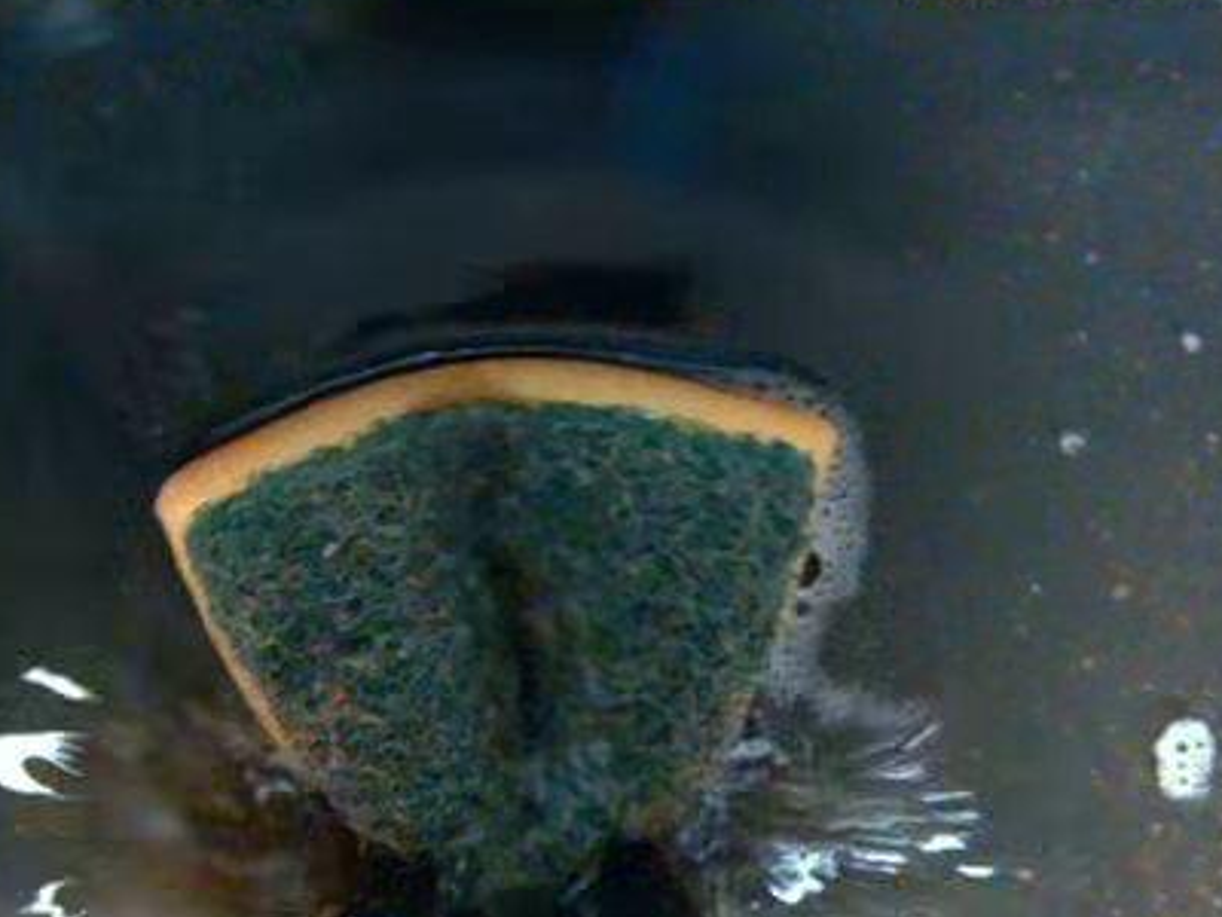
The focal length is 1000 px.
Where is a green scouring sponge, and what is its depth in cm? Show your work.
Position in the image: (487, 548)
Edge pixels: (264, 723), (833, 460)
Apparent size = sqrt((833 - 264)**2 + (723 - 460)**2) = 627 px
Physical size ~ 5.0 cm
Distance from the camera = focal length * physical size / apparent size = 1000 * 5.0 / 627 = 8.0 cm
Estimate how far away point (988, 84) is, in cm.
9.4
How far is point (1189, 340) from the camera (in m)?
0.096
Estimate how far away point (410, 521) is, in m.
0.077
